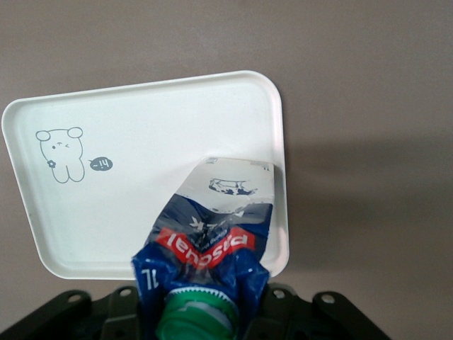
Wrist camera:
[request] What's the lateral misalignment of the tray at (127, 212) relative to the jaws?
[reply] left 105mm
[request] Tell me how the hand must move, in its own frame, to be at the milk at (205, 237).
[reply] left 1mm, up 31mm, back 27mm
[request] how far ahead of the gripper tips is the tray at (127, 212) along its axis
[reply] about 157mm
